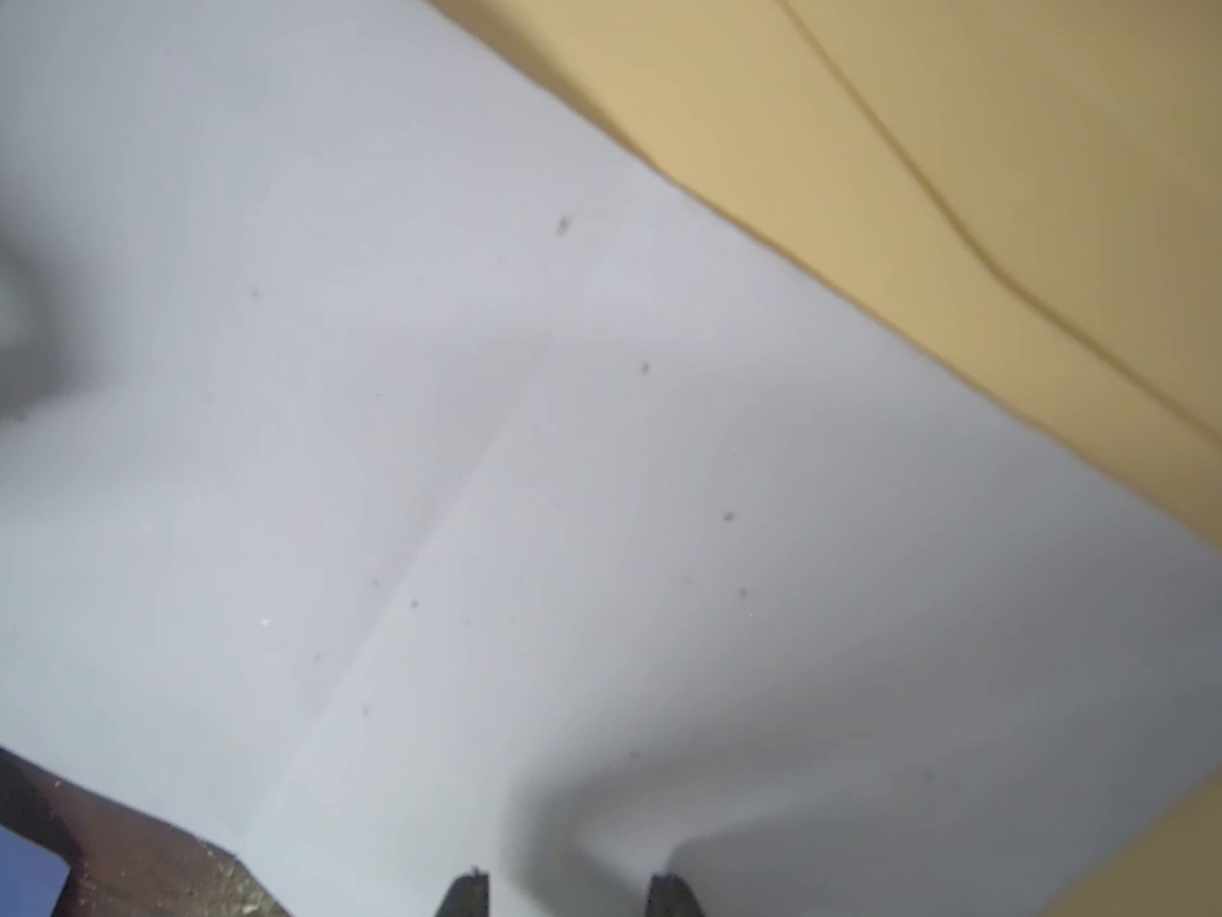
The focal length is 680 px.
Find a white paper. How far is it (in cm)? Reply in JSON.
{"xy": [465, 528], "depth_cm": 9.7}
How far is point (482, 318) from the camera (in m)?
0.093
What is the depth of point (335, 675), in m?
0.109
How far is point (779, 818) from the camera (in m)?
0.089
